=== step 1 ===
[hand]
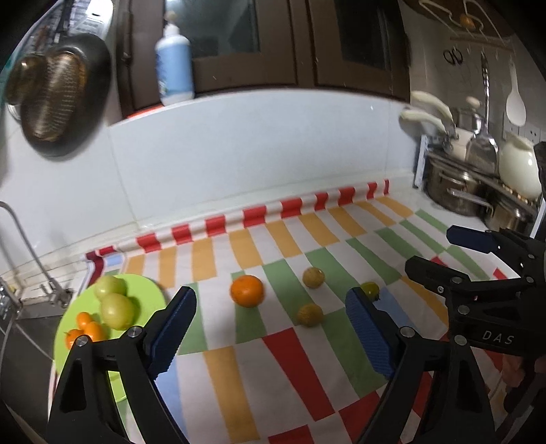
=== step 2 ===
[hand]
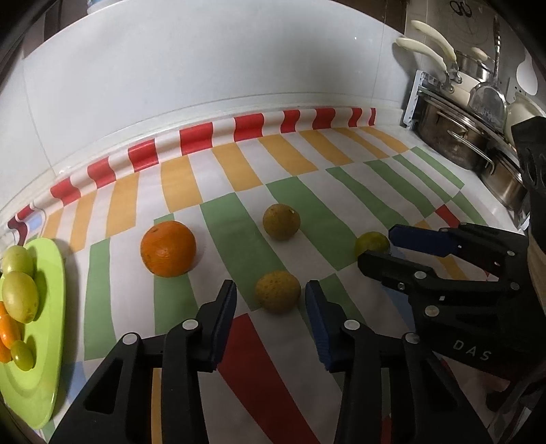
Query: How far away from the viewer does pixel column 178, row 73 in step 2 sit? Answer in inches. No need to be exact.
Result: 7 inches
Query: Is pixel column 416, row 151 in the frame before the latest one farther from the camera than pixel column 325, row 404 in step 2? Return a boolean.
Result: true
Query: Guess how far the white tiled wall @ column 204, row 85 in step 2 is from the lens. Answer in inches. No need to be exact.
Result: 9 inches
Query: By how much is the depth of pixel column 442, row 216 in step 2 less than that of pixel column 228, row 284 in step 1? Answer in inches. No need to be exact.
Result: 3 inches
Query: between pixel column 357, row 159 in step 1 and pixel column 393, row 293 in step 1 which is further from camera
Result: pixel column 357, row 159 in step 1
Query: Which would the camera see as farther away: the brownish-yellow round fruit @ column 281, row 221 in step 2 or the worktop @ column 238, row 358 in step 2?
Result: the brownish-yellow round fruit
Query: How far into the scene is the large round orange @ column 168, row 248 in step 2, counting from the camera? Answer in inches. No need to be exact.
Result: 5 inches
